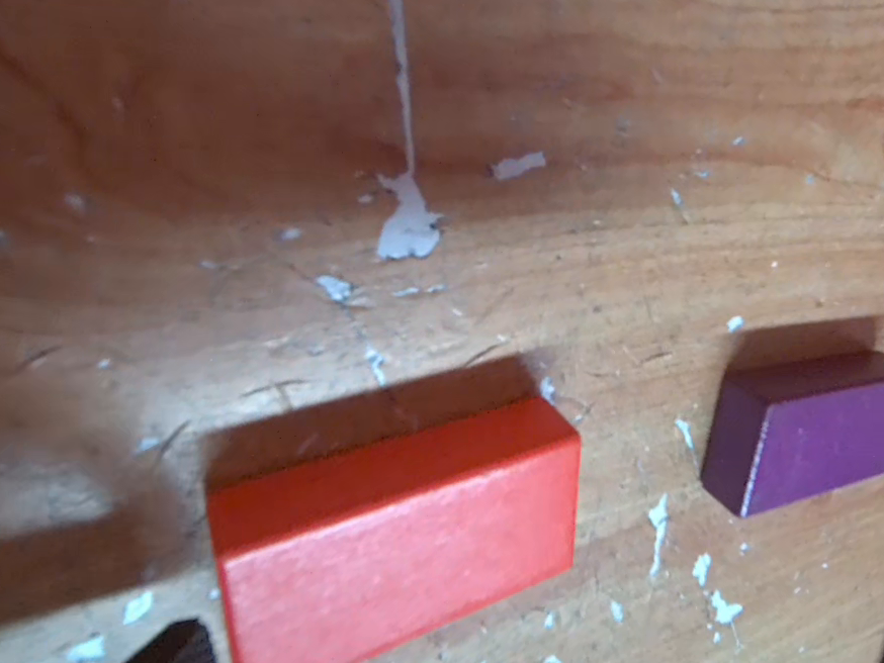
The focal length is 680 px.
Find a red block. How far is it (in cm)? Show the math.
Pixel: (391, 550)
Edges: (223, 599), (579, 489)
Apparent size = √((579 − 223)² + (599 − 489)²) = 373 px
Actual size ≈ 5.9 cm
Depth = focal length × actual size ÷ apparent size = 680 × 5.9 ÷ 373 = 10.8 cm
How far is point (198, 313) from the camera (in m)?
0.094
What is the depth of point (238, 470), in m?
0.104
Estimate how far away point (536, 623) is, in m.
0.150
